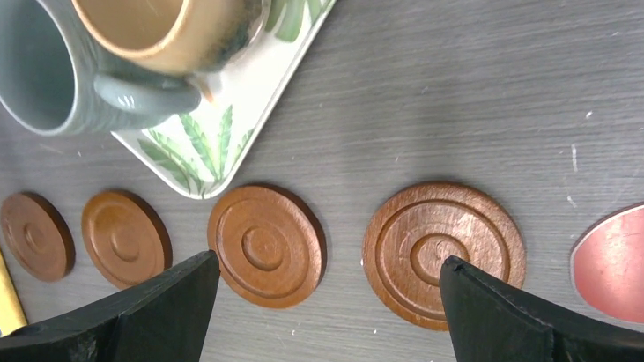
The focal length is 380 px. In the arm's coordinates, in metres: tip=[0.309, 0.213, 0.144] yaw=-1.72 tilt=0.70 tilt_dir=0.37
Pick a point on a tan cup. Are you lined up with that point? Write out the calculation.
Tan cup: at (179, 37)
Going straight down, the gripper lands at: (399, 195)
Offset right in the picture ≈ -0.095 m
Offset up in the picture ≈ 0.093 m
Picture right, in the arm's axes = (cos(yaw), sin(yaw)) = (cos(-1.72), sin(-1.72)) = (-0.149, -0.989)
Picture up, in the arm's axes = (-sin(yaw), cos(yaw)) = (0.989, -0.149)
Move = offset right × picture right + offset up × picture up = -0.095 × (-0.149, -0.989) + 0.093 × (0.989, -0.149) = (0.106, 0.080) m
Target = tip + move = (0.309, 0.213) + (0.106, 0.080) = (0.415, 0.293) m
Distance to move = √(0.106² + 0.080²) = 0.133 m
Lined up (within 0.02 m)? 0.133 ≥ 0.02, so no
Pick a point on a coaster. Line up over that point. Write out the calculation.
Coaster: at (439, 220)
Going straight down, the gripper lands at: (399, 195)
Offset right in the picture ≈ 0.028 m
Offset up in the picture ≈ -0.015 m
Picture right, in the arm's axes = (cos(yaw), sin(yaw)) = (cos(-1.72), sin(-1.72)) = (-0.149, -0.989)
Picture up, in the arm's axes = (-sin(yaw), cos(yaw)) = (0.989, -0.149)
Move = offset right × picture right + offset up × picture up = 0.028 × (-0.149, -0.989) + (-0.015) × (0.989, -0.149) = (-0.019, -0.025) m
Target = tip + move = (0.309, 0.213) + (-0.019, -0.025) = (0.290, 0.188) m
Distance to move = √((-0.019)² + (-0.025)²) = 0.031 m
Already lined up (within 0.02 m)? 0.031 ≥ 0.02, so no
